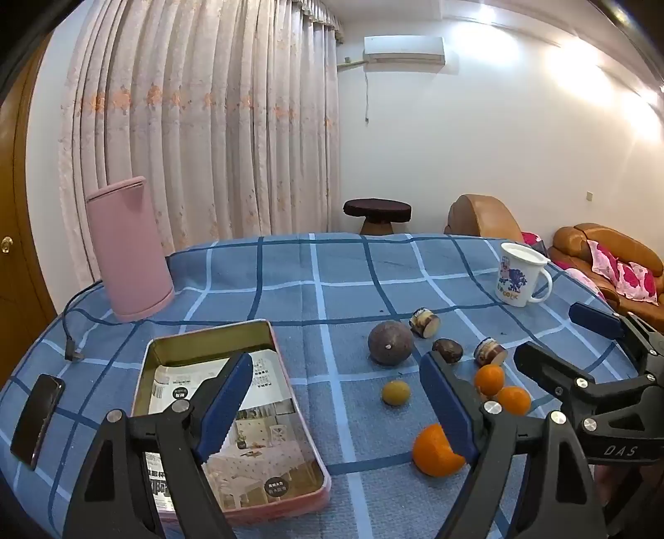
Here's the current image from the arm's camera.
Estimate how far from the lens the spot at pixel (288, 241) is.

49.2 centimeters

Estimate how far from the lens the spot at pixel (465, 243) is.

51.8 centimeters

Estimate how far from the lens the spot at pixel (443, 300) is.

39.6 centimeters

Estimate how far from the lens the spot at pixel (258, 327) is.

27.6 centimeters

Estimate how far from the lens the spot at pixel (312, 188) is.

215.3 centimeters

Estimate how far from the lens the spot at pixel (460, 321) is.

34.1 centimeters

